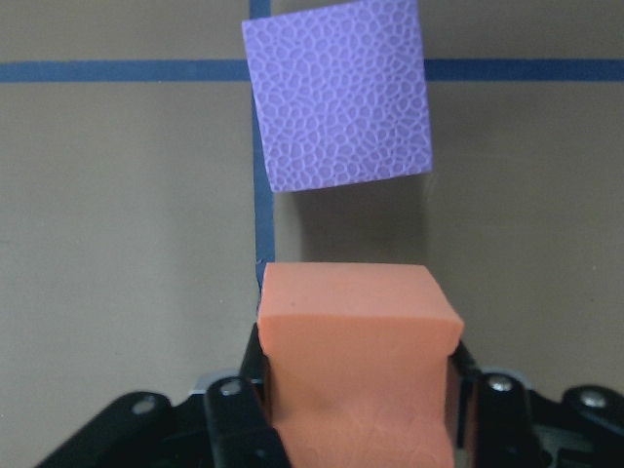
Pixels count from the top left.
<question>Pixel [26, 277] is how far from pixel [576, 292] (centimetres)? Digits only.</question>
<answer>29.3</answer>
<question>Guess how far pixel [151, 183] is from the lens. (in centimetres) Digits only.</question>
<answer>23.2</answer>
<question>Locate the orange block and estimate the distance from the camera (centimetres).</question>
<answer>[356, 362], 13.2 centimetres</answer>
